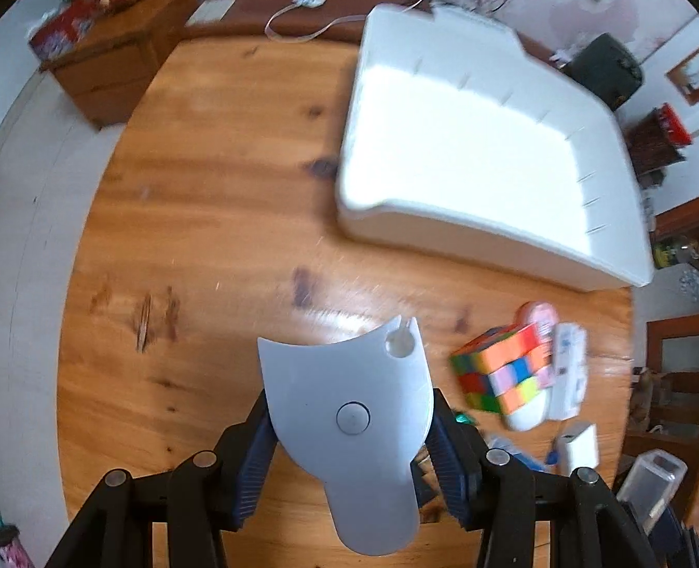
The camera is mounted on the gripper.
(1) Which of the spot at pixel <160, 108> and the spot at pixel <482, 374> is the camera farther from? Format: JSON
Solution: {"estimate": "spot at pixel <160, 108>"}
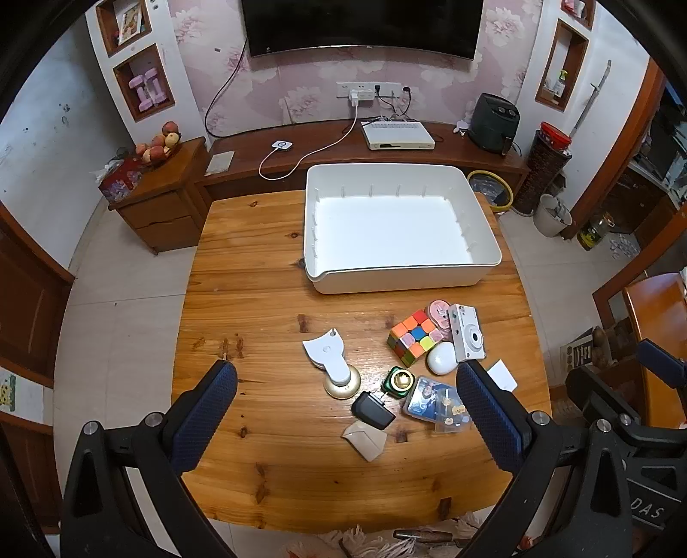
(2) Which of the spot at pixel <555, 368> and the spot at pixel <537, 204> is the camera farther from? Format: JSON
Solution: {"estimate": "spot at pixel <537, 204>"}
